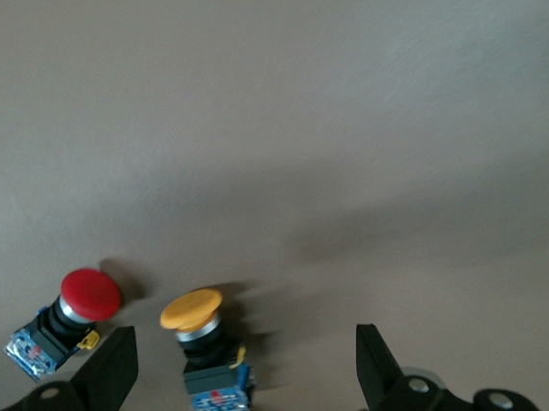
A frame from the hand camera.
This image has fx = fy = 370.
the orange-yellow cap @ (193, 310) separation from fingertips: 7 cm
